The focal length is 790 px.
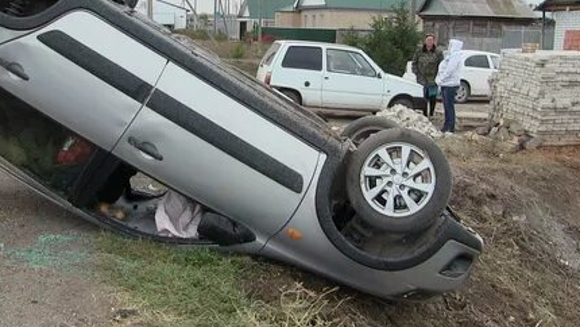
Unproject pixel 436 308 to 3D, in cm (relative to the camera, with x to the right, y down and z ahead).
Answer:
(104, 103, 574)

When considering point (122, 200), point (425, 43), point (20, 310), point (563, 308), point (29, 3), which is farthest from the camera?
point (425, 43)

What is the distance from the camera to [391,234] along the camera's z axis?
15.1ft

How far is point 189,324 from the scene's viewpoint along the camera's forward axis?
388cm

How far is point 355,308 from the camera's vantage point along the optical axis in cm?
483

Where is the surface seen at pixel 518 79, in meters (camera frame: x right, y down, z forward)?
(3.55, -1.32, 12.58)

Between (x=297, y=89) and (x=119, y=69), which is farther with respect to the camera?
(x=297, y=89)

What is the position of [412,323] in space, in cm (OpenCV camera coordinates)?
(81, 106, 533)

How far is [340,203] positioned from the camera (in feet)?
15.7

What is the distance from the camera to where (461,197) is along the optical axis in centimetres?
894

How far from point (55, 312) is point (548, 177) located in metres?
8.33

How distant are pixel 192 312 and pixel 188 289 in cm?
24

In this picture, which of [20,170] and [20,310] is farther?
[20,170]

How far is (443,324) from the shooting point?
5653 mm

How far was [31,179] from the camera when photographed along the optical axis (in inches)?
195

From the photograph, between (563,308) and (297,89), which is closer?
(563,308)

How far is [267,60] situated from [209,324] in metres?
13.5

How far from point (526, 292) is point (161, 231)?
3988 mm

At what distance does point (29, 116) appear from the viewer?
189 inches

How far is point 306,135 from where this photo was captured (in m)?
4.64

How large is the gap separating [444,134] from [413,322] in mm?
8353

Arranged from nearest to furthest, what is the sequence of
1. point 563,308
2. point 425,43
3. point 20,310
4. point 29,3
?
point 20,310 → point 29,3 → point 563,308 → point 425,43

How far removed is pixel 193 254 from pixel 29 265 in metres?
0.98
